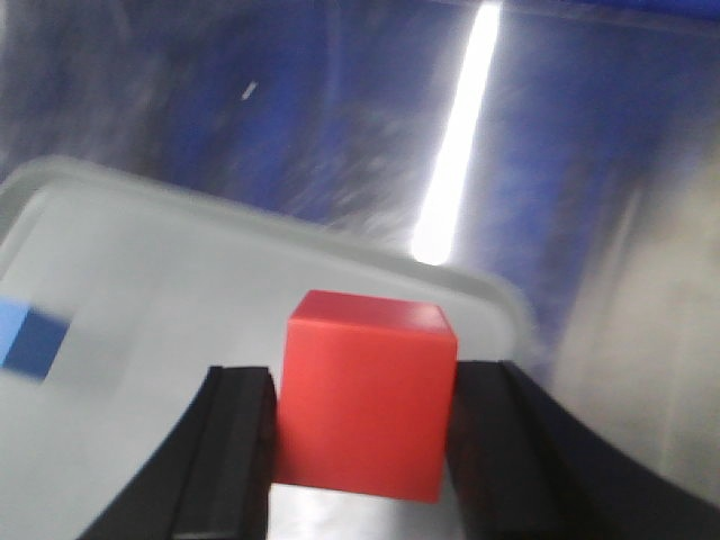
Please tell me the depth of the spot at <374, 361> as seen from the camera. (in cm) The estimated depth of the spot at <374, 361> from the camera is 10 centimeters.
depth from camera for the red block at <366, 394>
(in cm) The depth of the red block at <366, 394> is 10 centimeters.
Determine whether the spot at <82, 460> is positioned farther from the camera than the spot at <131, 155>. No.
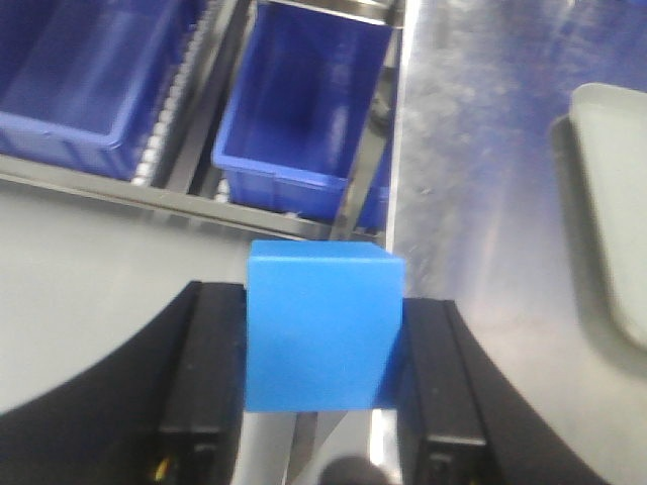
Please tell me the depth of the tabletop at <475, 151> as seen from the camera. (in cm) The estimated depth of the tabletop at <475, 151> from the camera is 39 centimeters.
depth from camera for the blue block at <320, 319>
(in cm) The depth of the blue block at <320, 319> is 10 centimeters.
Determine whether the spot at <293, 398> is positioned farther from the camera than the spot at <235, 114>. No.
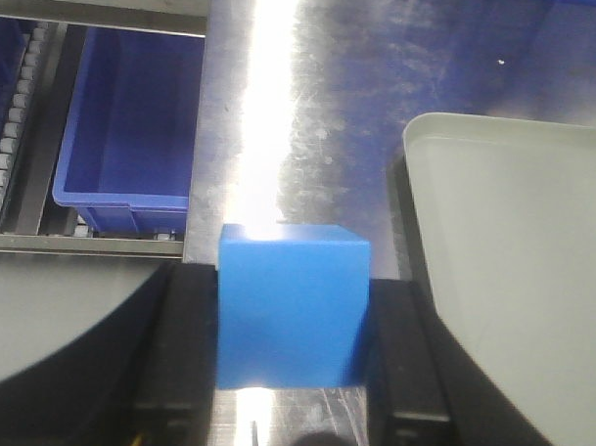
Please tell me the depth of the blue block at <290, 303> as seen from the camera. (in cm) The estimated depth of the blue block at <290, 303> from the camera is 11 centimeters.
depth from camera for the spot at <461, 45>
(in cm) The depth of the spot at <461, 45> is 43 centimeters.
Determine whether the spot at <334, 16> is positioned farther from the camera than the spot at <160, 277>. Yes.
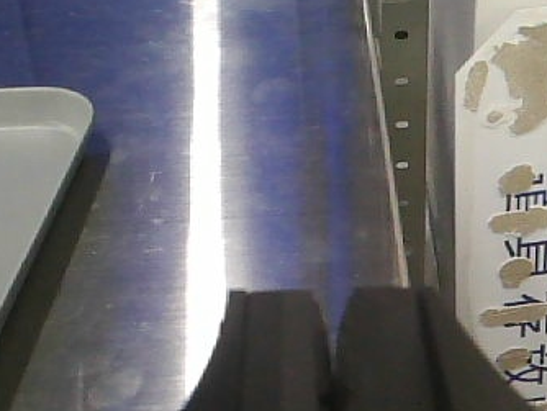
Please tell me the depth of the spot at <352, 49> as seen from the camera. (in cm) The estimated depth of the spot at <352, 49> from the camera is 43 centimeters.
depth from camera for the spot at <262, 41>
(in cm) The depth of the spot at <262, 41> is 45 centimeters.
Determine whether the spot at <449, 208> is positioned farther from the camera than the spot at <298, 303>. Yes.
